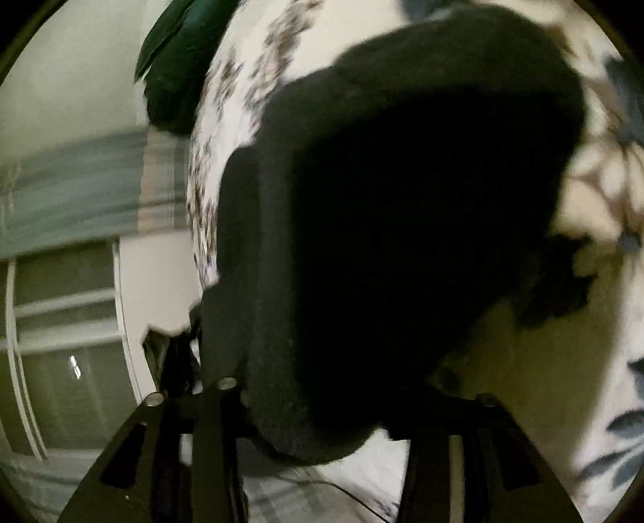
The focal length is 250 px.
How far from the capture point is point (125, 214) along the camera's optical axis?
44.66 inches

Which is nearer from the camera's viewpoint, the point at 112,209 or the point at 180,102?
the point at 180,102

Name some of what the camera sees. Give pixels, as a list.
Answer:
- window (65, 342)

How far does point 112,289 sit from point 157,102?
112.9cm

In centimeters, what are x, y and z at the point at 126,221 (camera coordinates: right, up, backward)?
(-117.0, 30.6, -113.4)

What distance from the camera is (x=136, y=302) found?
3.818 feet

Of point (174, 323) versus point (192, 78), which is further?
point (174, 323)

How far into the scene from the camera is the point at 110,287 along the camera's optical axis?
3.789 feet

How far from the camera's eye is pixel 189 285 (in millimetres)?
1319

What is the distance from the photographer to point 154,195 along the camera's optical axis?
1231 millimetres

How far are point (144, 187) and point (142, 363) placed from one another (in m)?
1.06

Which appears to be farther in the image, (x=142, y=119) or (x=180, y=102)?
(x=142, y=119)

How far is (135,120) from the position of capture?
3.753ft

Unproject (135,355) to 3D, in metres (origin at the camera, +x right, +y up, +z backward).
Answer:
(-1.074, -0.476, -1.083)

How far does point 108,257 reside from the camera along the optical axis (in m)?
1.18

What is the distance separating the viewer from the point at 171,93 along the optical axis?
64.5 centimetres

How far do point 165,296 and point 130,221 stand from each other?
0.51 metres

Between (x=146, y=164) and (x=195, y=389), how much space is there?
1636 millimetres
